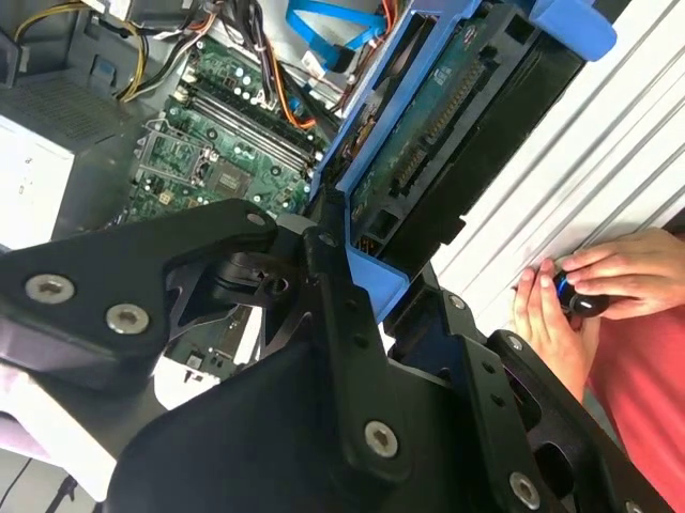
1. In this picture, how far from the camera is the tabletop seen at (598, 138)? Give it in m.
0.446
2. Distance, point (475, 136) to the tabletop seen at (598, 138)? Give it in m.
0.424
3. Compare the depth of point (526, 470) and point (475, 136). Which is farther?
point (475, 136)
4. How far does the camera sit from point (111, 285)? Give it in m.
0.073
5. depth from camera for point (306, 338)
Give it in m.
0.091
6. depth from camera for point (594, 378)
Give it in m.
0.695
